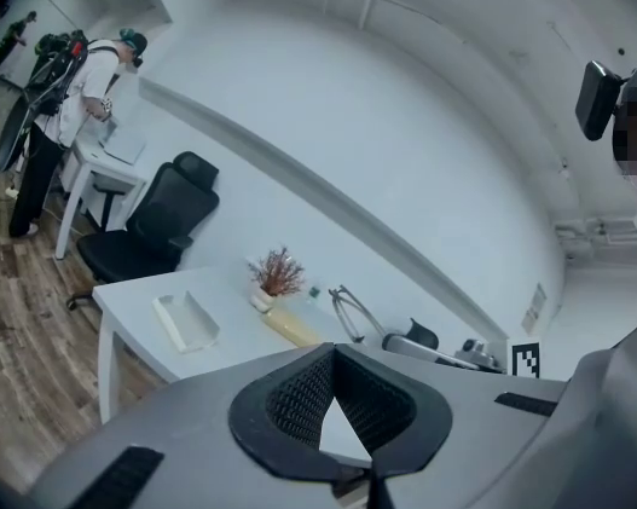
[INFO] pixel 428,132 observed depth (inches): 44
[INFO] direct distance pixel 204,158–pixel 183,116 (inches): 21
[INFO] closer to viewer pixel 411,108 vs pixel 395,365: pixel 395,365
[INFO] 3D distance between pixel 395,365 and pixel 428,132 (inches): 65
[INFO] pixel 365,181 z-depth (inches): 43
